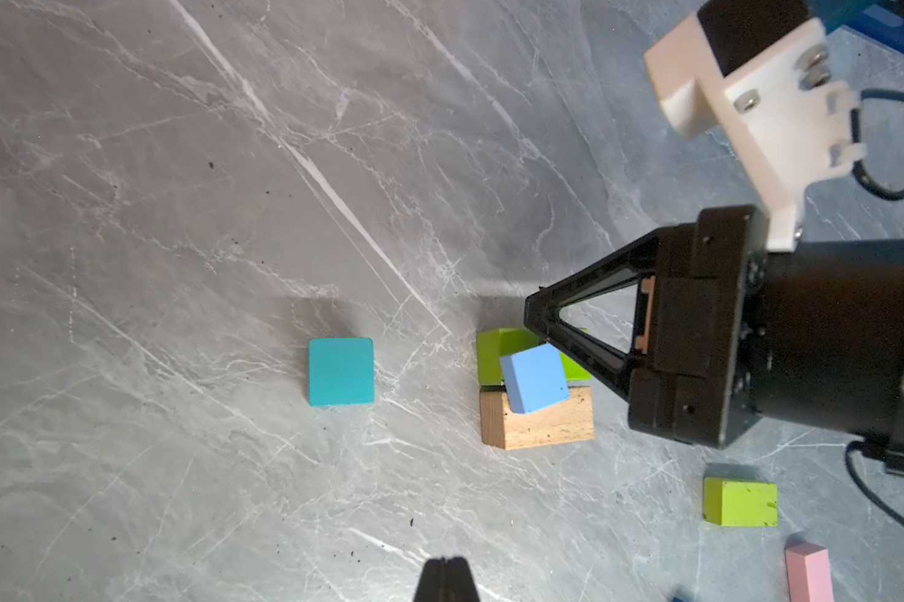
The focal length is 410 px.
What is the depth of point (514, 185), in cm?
27.5
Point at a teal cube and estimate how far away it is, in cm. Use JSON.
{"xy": [340, 372], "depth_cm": 19.4}
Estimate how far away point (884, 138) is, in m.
0.46
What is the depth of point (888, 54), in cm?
48.1
